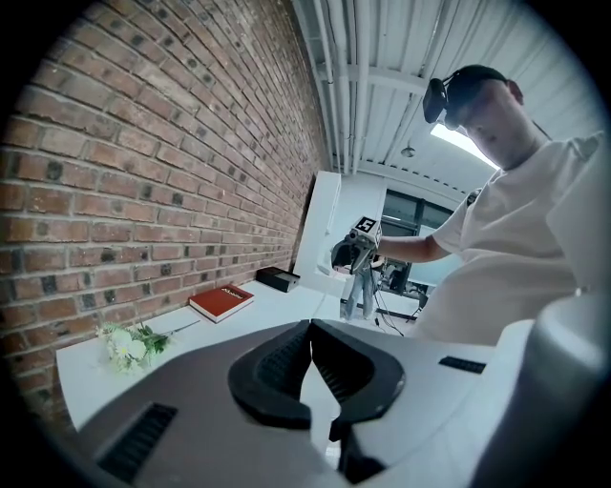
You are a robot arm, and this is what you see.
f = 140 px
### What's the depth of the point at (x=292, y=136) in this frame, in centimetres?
90.9 centimetres

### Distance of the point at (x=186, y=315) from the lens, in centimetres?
41.5 centimetres

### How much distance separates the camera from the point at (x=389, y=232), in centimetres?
285.2 centimetres

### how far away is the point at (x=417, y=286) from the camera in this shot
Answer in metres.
2.750 metres

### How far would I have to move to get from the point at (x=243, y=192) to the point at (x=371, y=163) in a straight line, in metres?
2.880 metres

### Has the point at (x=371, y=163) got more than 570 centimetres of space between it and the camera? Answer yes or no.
no

